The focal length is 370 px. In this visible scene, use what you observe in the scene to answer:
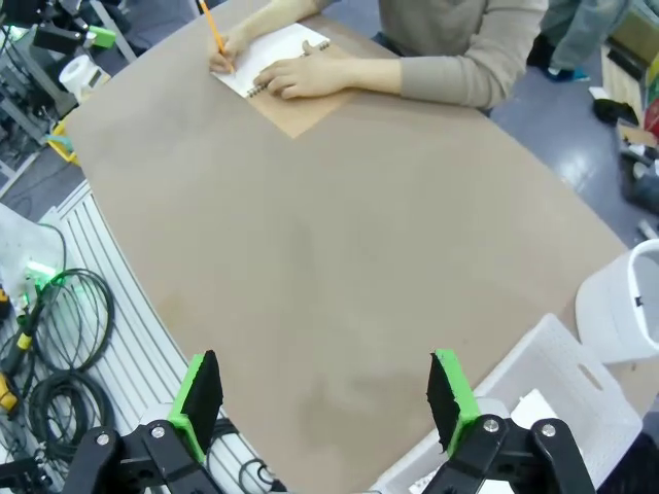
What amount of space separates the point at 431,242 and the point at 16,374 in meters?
0.932

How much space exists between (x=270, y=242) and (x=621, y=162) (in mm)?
1933

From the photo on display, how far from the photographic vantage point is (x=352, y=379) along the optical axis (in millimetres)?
447

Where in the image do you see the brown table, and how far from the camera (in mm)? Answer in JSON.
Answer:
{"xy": [340, 248], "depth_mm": 507}

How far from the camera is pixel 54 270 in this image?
26.71 inches

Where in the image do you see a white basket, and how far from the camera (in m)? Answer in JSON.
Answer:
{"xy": [547, 350], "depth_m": 0.416}

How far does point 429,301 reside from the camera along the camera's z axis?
0.470 m

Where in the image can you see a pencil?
(210, 22)

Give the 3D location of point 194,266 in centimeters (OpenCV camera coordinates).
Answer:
(-19.8, 1.3, 52.0)

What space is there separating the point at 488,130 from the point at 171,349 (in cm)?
66.9

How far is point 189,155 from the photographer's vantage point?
23.23 inches

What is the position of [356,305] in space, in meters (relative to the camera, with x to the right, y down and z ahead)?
(0.034, 0.062, 0.479)

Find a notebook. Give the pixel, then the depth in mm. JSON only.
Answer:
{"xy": [270, 56], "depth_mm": 651}

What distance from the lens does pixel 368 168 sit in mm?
545

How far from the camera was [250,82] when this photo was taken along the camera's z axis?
2.067 feet

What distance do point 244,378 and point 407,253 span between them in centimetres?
27.1

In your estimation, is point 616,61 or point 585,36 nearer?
point 585,36

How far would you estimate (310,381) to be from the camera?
45.1cm

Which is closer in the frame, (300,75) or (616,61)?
(300,75)

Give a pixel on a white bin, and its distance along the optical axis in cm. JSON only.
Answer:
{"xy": [617, 298], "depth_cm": 33.5}

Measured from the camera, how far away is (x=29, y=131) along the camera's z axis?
5.512 ft

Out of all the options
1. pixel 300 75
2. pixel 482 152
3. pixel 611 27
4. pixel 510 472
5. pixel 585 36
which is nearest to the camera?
pixel 510 472
